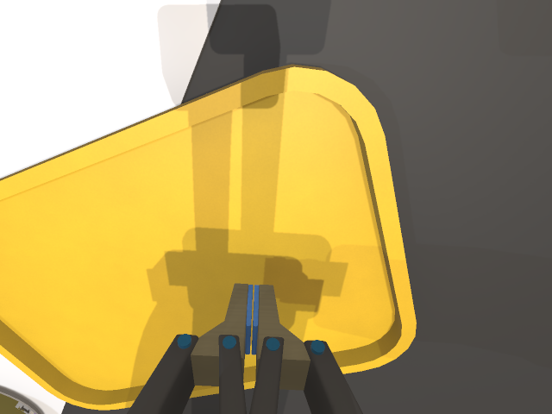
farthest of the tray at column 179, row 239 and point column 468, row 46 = tray at column 179, row 239
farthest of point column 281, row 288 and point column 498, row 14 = point column 281, row 288
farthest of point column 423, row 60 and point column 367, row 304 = point column 367, row 304
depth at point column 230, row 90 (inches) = 3.7
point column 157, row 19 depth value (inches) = 3.7
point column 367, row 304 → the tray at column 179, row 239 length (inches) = 4.1
